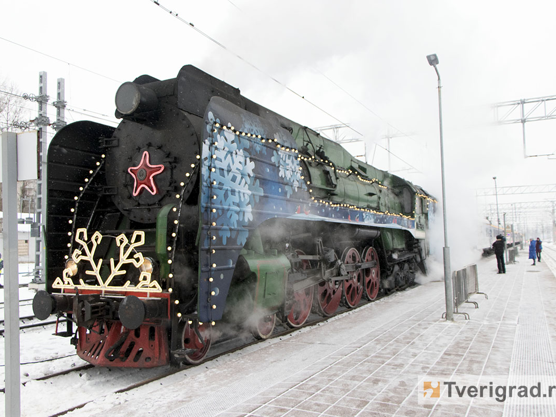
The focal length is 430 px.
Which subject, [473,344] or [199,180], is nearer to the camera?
[199,180]

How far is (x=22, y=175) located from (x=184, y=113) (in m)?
2.34

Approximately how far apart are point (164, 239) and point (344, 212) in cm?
426

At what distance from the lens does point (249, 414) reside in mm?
3525

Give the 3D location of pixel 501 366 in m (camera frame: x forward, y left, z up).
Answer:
(4.76, -2.47, -1.74)

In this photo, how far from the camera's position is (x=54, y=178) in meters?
5.32

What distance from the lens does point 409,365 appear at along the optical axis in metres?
4.79

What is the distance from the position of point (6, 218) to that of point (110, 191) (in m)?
2.88

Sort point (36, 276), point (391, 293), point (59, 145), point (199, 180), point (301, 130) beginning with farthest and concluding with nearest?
1. point (36, 276)
2. point (391, 293)
3. point (301, 130)
4. point (59, 145)
5. point (199, 180)

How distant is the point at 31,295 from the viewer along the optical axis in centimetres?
1239

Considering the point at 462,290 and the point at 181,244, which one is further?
the point at 462,290

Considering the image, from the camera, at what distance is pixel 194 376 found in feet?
15.3

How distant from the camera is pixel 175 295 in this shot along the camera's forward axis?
14.8 feet

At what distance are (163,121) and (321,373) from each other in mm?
3412

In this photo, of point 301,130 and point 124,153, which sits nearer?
point 124,153

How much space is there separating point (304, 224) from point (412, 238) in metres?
6.89

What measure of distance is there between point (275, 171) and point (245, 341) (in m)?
2.55

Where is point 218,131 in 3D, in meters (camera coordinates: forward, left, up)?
(4.67, 0.65, 0.85)

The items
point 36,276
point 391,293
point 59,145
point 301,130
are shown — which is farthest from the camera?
point 36,276

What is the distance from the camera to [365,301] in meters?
10.3

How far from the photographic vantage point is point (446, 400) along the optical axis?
149 inches

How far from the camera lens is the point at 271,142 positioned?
19.1ft

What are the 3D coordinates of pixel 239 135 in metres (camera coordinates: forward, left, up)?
(5.08, 0.46, 0.87)
